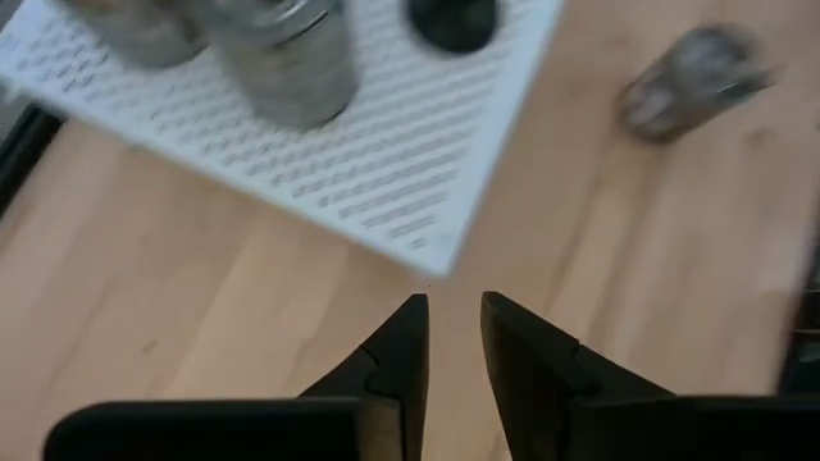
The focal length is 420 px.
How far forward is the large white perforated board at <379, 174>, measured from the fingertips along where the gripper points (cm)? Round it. 16 cm
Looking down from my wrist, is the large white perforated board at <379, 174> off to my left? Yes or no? Yes
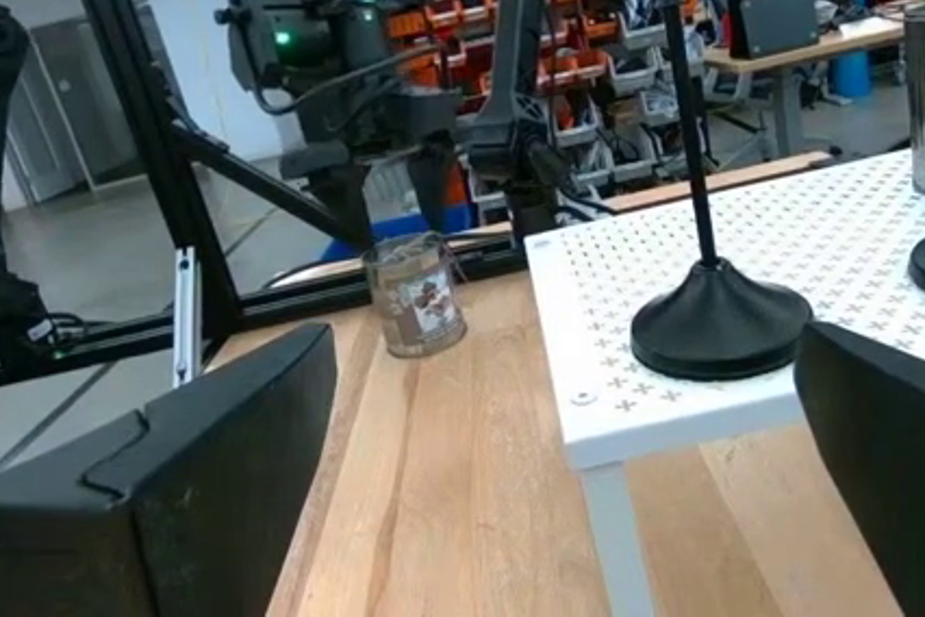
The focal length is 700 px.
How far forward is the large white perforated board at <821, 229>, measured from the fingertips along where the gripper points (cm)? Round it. 23 cm
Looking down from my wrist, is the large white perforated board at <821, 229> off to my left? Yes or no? No
